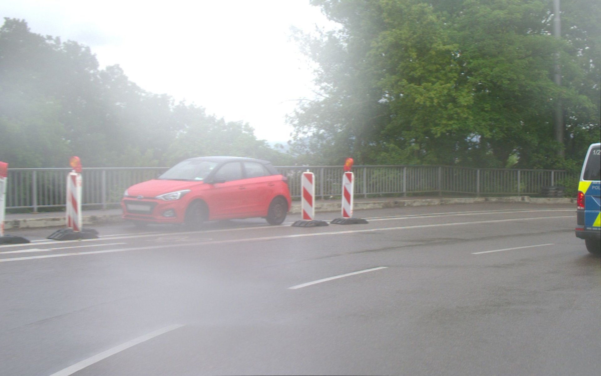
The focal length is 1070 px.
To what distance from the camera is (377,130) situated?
136ft

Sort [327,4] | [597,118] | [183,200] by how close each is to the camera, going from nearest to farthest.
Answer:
1. [183,200]
2. [597,118]
3. [327,4]

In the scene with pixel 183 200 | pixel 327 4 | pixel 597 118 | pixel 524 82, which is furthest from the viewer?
pixel 327 4

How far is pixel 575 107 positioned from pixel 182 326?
30245 millimetres

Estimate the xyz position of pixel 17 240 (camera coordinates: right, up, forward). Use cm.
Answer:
(-474, -95, 1811)

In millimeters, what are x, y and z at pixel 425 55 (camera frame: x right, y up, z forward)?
(4102, 4104, 34615)

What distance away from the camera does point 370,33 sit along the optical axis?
39378 millimetres

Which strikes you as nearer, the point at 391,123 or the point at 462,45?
the point at 462,45

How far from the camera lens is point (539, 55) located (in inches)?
1485

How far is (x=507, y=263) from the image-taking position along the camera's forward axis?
54.2 feet

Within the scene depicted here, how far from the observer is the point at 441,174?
35.8 metres

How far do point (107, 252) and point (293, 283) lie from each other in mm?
4543

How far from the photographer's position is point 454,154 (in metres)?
36.2

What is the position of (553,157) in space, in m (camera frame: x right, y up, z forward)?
(9.18, 0.95, 38.61)

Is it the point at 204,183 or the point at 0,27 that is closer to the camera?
the point at 204,183

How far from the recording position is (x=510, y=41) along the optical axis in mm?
35624

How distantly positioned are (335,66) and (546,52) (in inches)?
451

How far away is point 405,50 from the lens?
129ft

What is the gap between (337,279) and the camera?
44.6 ft

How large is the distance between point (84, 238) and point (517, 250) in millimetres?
7670

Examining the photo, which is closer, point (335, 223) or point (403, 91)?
point (335, 223)

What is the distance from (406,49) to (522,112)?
9.74m

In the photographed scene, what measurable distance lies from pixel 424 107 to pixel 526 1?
10113 mm
